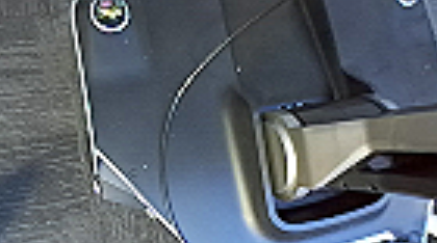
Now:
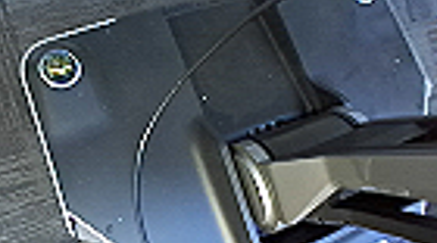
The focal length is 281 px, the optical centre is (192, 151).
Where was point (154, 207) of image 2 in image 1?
[179, 160]
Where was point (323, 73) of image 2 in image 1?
[355, 64]
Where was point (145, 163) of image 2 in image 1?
[175, 118]
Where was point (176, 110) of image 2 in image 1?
[212, 75]
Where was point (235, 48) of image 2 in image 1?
[275, 27]
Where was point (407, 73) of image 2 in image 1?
[434, 78]
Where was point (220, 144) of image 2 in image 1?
[251, 110]
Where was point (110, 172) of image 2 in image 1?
[142, 120]
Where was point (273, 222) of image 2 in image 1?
[292, 189]
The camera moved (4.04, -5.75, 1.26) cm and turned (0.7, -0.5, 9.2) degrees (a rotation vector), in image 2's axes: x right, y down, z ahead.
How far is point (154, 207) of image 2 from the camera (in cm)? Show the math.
In image 1: (179, 160)
Lens distortion: small
Without the rotation = (179, 160) rotated by (-0.7, 0.5, -9.2) degrees = (183, 165)
Parallax in y = 165 - 207 = -42 px
Pixels from centre = 165 - 151 = 14 px
Depth = (focal length * move down - pixels from centre * move ahead) / parallax = (281 * (-5.75) - 14 * 1.26) / (-42) = (-1615.75 - 17.64) / (-42) = -1633.39 / (-42) = 38.9 cm
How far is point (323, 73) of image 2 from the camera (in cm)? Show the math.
In image 1: (355, 64)
Lens distortion: small
Without the rotation = (355, 64) rotated by (-0.7, 0.5, -9.2) degrees = (342, 42)
Parallax in y = 42 - 73 = -31 px
Pixels from centre = 42 - 151 = -109 px
Depth = (focal length * move down - pixels from centre * move ahead) / parallax = (281 * (-5.75) - (-109) * 1.26) / (-31) = (-1615.75 - (-137.34)) / (-31) = -1478.41 / (-31) = 47.7 cm
